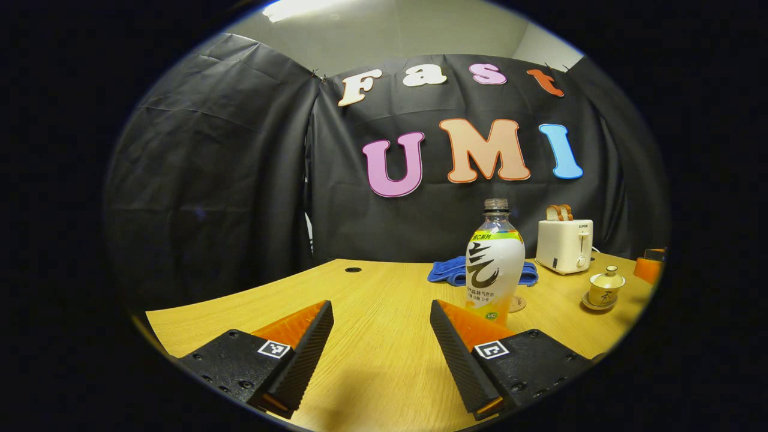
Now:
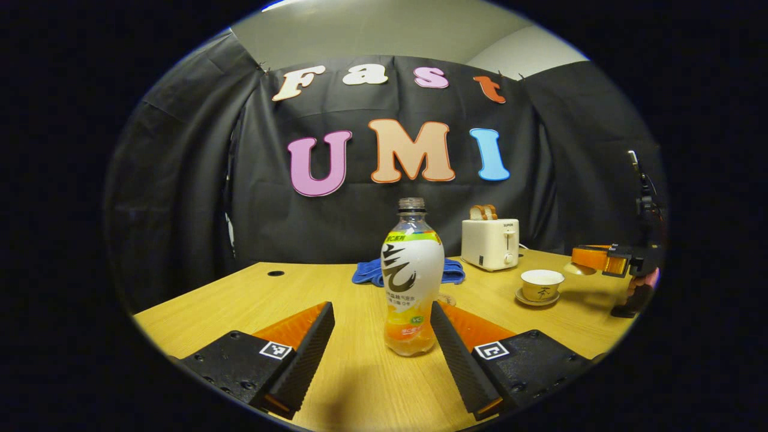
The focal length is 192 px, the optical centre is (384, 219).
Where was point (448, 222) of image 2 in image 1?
[525, 223]
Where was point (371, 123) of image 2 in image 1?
[441, 124]
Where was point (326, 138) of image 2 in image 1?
[399, 140]
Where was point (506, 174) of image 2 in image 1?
[580, 171]
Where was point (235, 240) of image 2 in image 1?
[314, 238]
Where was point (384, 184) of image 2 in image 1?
[460, 184]
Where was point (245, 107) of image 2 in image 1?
[312, 113]
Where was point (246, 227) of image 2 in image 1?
[326, 226]
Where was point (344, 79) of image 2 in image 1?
[404, 81]
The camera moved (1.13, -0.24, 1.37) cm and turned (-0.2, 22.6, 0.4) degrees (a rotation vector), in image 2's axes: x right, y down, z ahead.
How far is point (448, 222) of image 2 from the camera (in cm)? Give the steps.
In image 1: (525, 223)
Lens distortion: too large to triangulate
Depth by eye ≈ 76.5 cm
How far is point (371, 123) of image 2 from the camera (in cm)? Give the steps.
In image 1: (441, 124)
Lens distortion: too large to triangulate
Depth by eye ≈ 74.1 cm
